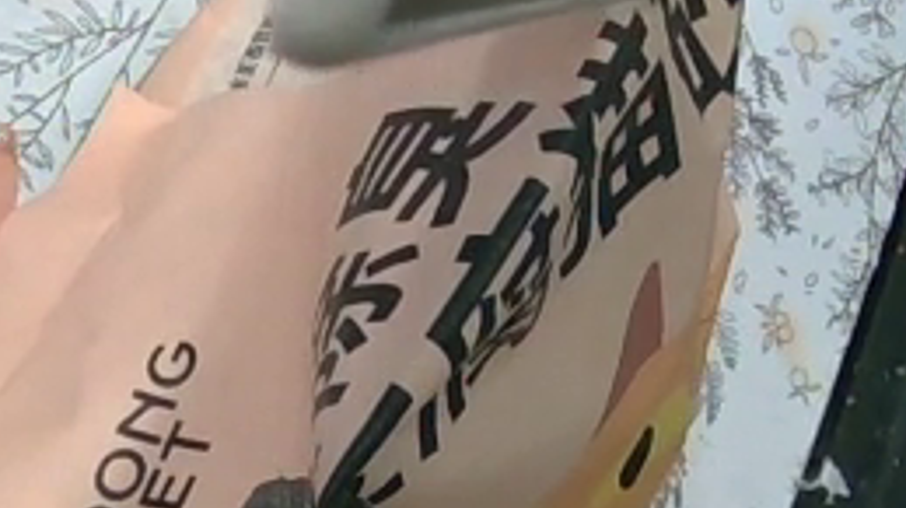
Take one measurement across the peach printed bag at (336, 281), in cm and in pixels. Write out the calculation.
True size: about 11.0 cm
Edge pixels: (72, 165), (684, 434)
Size in pixels = sqrt((684 - 72)^2 + (434 - 165)^2) = 669 px
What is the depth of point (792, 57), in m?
0.405
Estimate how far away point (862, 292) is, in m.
0.384
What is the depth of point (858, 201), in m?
0.395
